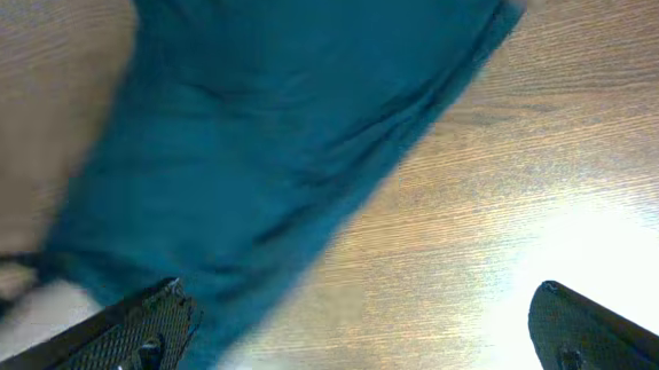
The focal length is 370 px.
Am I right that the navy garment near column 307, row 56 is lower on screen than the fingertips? no
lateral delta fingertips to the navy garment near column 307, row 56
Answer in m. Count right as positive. -0.050
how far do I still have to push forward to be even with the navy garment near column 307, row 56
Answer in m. 0.290
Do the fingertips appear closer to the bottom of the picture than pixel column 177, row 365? no
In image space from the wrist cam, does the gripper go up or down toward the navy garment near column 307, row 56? up
